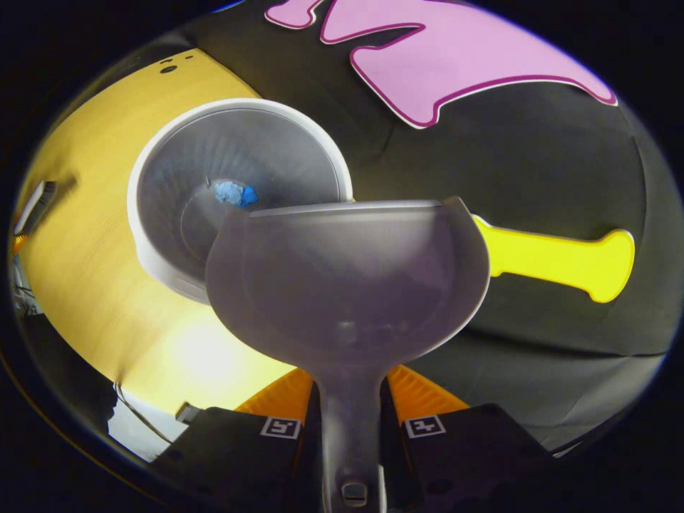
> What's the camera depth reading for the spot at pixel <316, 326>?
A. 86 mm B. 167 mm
B.
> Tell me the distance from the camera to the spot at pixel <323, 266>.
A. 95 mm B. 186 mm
B.
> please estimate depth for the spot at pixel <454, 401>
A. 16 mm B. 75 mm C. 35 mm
B.
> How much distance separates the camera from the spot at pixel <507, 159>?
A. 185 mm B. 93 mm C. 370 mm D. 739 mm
A.
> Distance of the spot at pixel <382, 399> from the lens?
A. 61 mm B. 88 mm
B.
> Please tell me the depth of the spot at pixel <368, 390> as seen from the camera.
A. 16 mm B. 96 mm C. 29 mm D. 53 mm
B.
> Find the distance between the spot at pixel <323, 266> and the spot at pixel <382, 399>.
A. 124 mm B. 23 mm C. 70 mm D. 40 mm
A.
